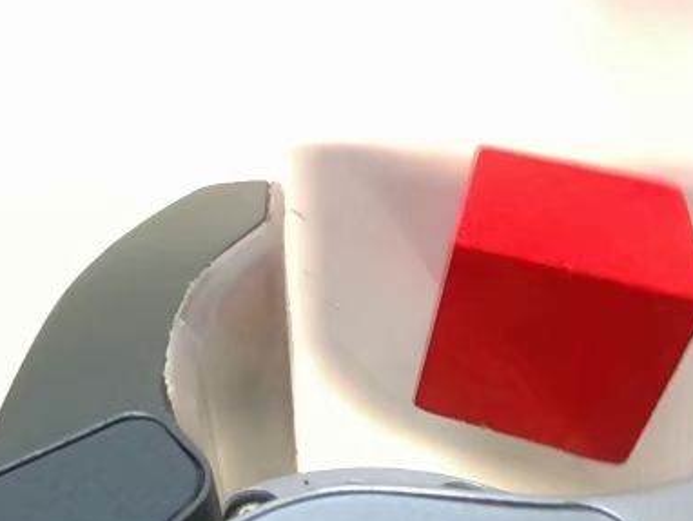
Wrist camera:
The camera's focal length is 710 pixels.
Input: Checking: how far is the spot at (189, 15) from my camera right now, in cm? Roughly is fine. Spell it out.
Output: Fifteen centimetres
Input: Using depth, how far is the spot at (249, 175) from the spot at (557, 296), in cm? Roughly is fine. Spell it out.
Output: Eight centimetres
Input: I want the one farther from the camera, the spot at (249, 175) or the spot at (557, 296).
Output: The spot at (249, 175)
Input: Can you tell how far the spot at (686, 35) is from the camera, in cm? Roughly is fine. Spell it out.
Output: Thirteen centimetres
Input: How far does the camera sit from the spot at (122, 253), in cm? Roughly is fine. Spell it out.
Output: Ten centimetres
